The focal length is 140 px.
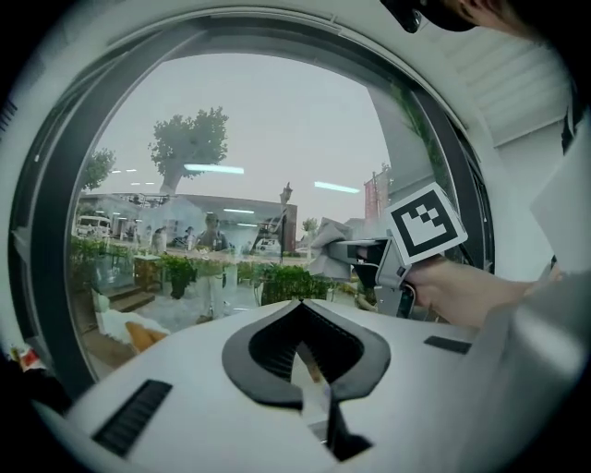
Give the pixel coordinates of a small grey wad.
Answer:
(326,243)

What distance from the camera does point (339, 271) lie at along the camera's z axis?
21.7 centimetres

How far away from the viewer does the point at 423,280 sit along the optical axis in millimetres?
111

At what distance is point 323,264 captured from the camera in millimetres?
222
